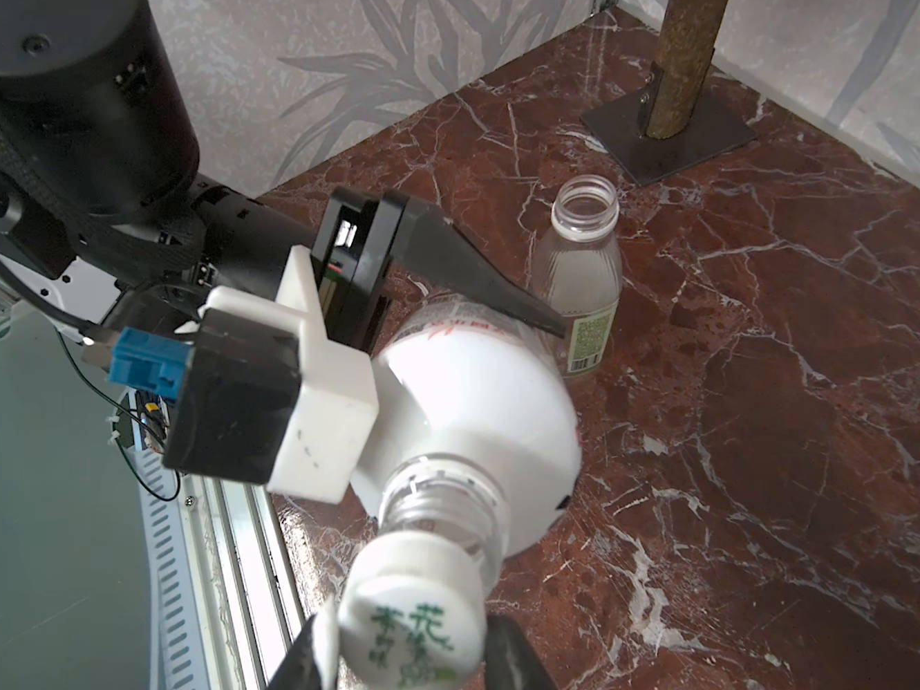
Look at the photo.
If a line-scan sensor read this frame column by column starting from the right edge, which would it capture first, the white bottle located at column 576, row 255 or the white cap located at column 410, row 607?
=> The white bottle.
After rotating the image 180 degrees, would the white bottle located at column 576, row 255 be shown higher than the white cap located at column 410, row 607?
=> No.
Tap the white cap located at column 410, row 607 on its left side, camera view. Does the white cap located at column 410, row 607 end up closer or farther, relative to the white bottle located at column 576, row 255?
=> Closer.
